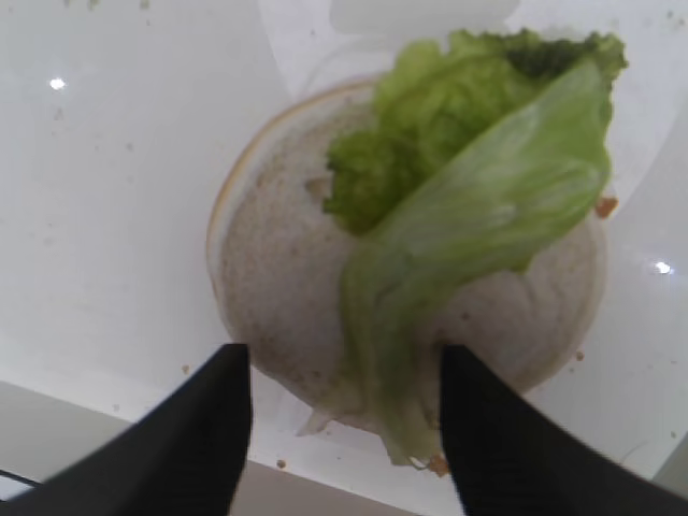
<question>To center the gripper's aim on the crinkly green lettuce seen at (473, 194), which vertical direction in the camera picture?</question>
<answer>Up.</answer>
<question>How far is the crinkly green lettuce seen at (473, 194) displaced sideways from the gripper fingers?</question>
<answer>0.023 m to the right.</answer>
